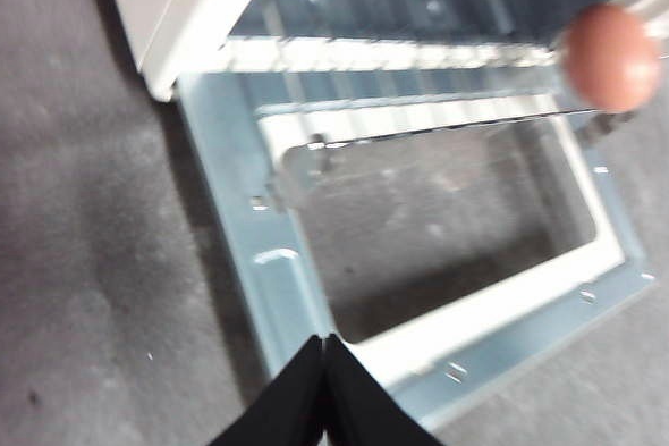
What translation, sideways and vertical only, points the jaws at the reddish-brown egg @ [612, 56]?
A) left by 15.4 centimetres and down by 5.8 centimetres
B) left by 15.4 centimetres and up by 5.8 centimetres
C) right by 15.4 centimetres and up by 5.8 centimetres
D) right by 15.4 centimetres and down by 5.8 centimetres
C

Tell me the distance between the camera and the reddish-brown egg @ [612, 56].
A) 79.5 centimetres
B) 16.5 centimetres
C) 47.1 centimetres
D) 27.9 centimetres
D

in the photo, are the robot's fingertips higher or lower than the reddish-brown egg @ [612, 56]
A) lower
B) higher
A

